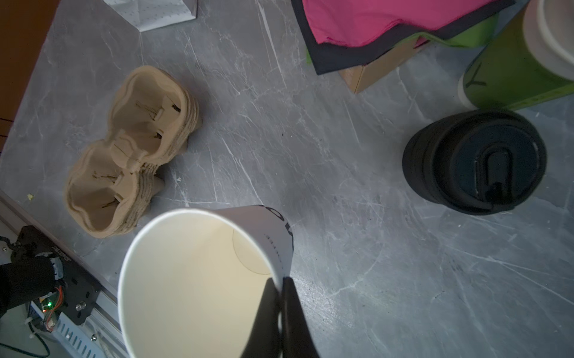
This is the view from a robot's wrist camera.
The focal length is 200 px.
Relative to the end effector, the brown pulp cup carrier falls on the left.
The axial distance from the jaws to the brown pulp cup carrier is 17.8 cm.
